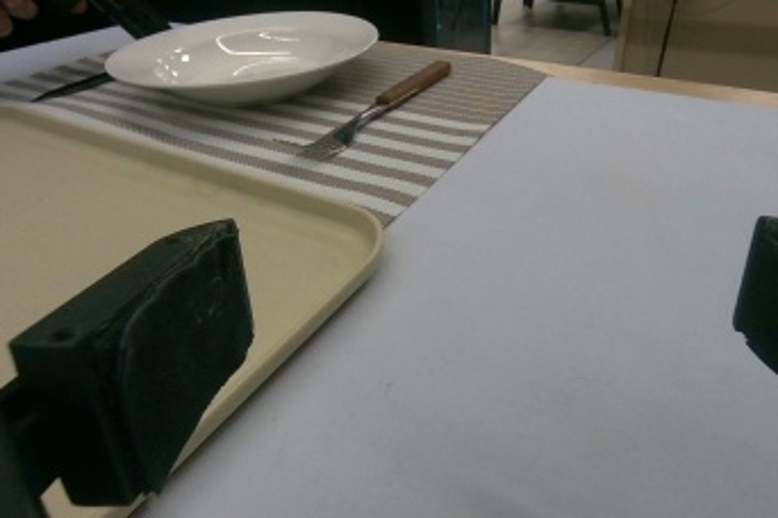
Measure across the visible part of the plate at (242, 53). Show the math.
Physical size ≈ 19.3 cm
Edges: (113, 76), (375, 43)
Apparent size = √((375 − 113)² + (76 − 43)²) = 264 px
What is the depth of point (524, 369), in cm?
18.0
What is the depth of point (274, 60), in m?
0.464
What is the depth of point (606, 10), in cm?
292.3
